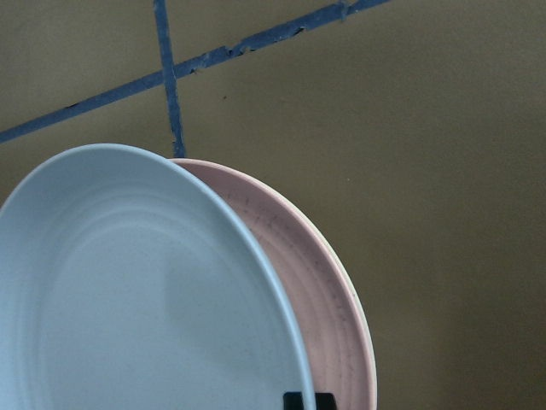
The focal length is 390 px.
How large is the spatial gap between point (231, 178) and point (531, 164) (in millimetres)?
149

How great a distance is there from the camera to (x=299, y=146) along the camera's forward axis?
9.22 inches

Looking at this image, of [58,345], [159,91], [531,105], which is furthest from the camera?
[159,91]

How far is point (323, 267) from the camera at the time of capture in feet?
0.66

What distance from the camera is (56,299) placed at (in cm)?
21.5

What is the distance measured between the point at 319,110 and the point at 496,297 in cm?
13.4

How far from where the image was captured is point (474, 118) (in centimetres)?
19.7

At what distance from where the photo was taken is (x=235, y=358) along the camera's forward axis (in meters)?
0.17

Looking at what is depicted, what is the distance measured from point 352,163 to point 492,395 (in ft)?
0.45

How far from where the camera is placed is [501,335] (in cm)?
19.1

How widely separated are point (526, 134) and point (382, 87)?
0.242 feet

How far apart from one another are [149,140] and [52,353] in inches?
5.73

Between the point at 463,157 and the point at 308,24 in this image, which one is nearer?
the point at 463,157

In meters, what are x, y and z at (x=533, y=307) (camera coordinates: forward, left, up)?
(0.186, -0.123, -0.049)

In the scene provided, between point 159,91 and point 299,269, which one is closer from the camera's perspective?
point 299,269

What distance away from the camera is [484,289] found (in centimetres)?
19.4

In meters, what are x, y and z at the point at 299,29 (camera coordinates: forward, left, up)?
(0.235, -0.015, 0.104)

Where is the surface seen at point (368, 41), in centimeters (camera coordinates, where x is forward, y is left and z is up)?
(21.8, -5.2, 9.0)

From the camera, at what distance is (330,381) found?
0.20 m

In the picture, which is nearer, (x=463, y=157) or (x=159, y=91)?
(x=463, y=157)

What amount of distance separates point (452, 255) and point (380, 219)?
0.04 meters

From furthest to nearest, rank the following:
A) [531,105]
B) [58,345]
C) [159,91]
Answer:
[159,91] → [58,345] → [531,105]

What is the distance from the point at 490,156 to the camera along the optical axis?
0.638ft
